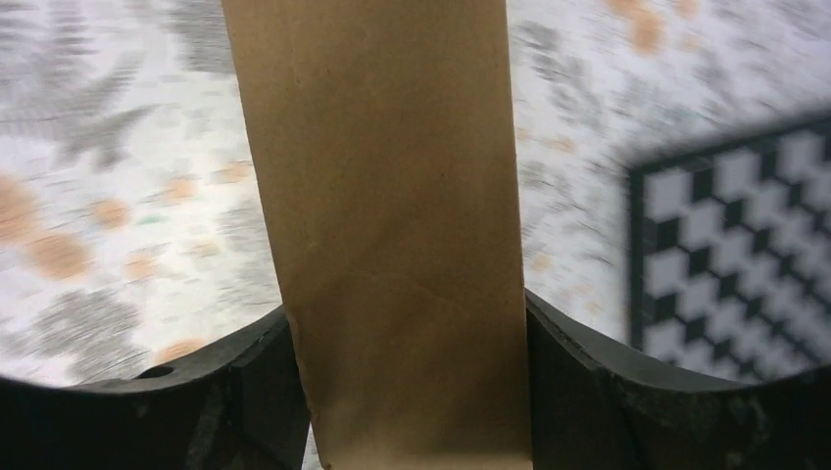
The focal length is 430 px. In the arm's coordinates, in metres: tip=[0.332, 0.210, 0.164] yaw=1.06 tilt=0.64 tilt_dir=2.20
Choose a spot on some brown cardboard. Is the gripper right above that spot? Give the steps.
Brown cardboard: pixel (376, 82)
Going straight down, the gripper lands at: (417, 291)
Gap right in the image ≈ -0.018 m
Gap up in the image ≈ 0.068 m
Image right, in the arm's axes = (cos(yaw), sin(yaw)) = (cos(1.06), sin(1.06)) = (0.489, 0.872)
Image up, in the arm's axes = (-sin(yaw), cos(yaw)) = (-0.872, 0.489)
Move = gap right · image right + gap up · image up = -0.018 · (0.489, 0.872) + 0.068 · (-0.872, 0.489) = (-0.068, 0.018) m
Goal = tip + move = (0.332, 0.210) + (-0.068, 0.018) = (0.264, 0.228) m
Distance to move = √((-0.068)² + 0.018²) = 0.070 m
Lined up (within 0.02 m)? 0.070 ≥ 0.02, so no
